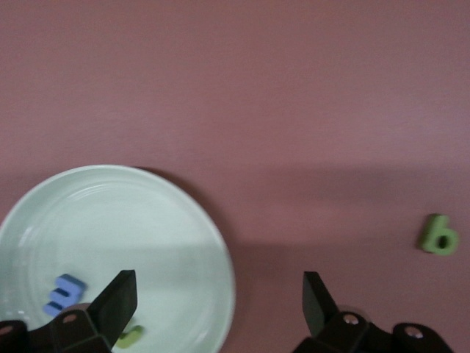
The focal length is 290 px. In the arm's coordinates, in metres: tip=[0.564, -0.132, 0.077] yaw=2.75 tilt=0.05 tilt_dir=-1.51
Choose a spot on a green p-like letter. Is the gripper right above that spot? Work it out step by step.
Green p-like letter: at (439, 240)
Going straight down, the gripper lands at: (225, 256)
Error right in the image ≈ 0.183 m
Error up in the image ≈ 0.002 m
Image right, in the arm's axes = (cos(yaw), sin(yaw)) = (cos(2.75), sin(2.75)) = (-0.924, 0.382)
Image up, in the arm's axes = (-sin(yaw), cos(yaw)) = (-0.382, -0.924)
Move = error right × image right + error up × image up = 0.183 × (-0.924, 0.382) + 0.002 × (-0.382, -0.924) = (-0.170, 0.068) m
Goal = tip + move = (0.564, -0.132) + (-0.170, 0.068) = (0.394, -0.064) m
Length of the move = √((-0.170)² + 0.068²) = 0.183 m
Lined up (within 0.02 m)? 0.183 ≥ 0.02, so no
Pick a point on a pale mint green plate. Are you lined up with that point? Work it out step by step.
Pale mint green plate: at (93, 222)
Going straight down, the gripper lands at: (225, 256)
Error right in the image ≈ -0.116 m
Error up in the image ≈ 0.025 m
Image right, in the arm's axes = (cos(yaw), sin(yaw)) = (cos(2.75), sin(2.75)) = (-0.924, 0.382)
Image up, in the arm's axes = (-sin(yaw), cos(yaw)) = (-0.382, -0.924)
Move = error right × image right + error up × image up = -0.116 × (-0.924, 0.382) + 0.025 × (-0.382, -0.924) = (0.098, -0.067) m
Goal = tip + move = (0.564, -0.132) + (0.098, -0.067) = (0.662, -0.199) m
Length of the move = √(0.098² + (-0.067)²) = 0.119 m
Lined up (within 0.02 m)? 0.119 ≥ 0.02, so no
